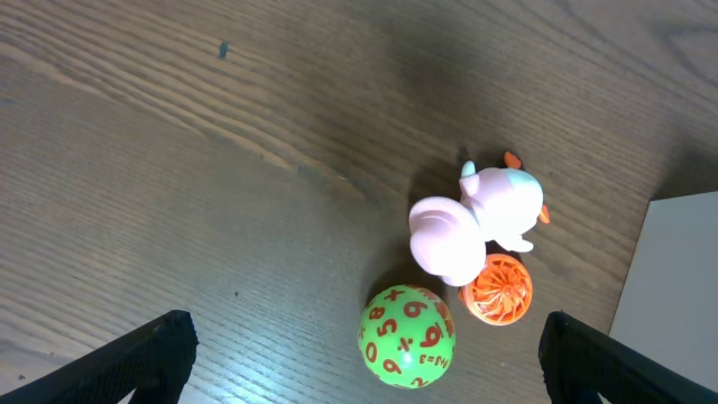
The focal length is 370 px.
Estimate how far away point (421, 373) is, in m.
0.22
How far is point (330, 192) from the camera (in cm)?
29.3
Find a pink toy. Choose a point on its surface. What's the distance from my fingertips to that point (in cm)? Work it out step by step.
Where the fingertips would meet: at (357, 331), depth ≈ 9.5 cm
Pink toy: at (495, 214), depth ≈ 25.9 cm
Ahead = object depth - fingertip depth = 25.9 - 9.5 = 16.4 cm
Right of the fingertips ≈ 9.6 cm
Down from the fingertips ≈ -2.5 cm
Distance = √(ahead² + right² + down²) = √(16.4² + 9.6² + (-2.5)²) = 19.2 cm
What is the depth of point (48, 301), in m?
0.27
